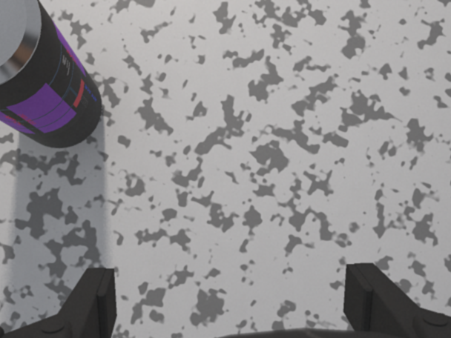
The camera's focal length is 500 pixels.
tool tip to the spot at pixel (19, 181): 0.219 metres
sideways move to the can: 0.080 metres left
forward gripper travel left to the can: 0.069 metres
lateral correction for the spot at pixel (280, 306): right
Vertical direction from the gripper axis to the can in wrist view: up
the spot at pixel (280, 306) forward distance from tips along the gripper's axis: 0.153 metres
